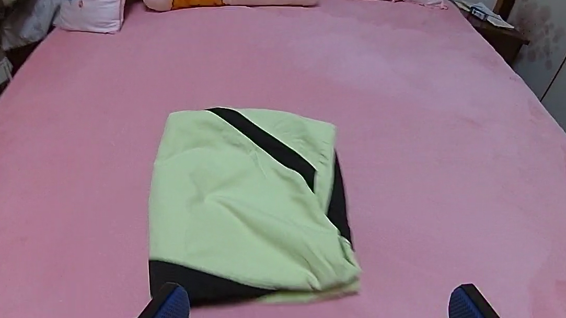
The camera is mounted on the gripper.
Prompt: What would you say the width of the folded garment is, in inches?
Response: 10.1

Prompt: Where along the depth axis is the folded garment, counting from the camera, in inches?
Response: 15.2

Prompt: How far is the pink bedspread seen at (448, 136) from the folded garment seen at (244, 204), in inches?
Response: 18.2

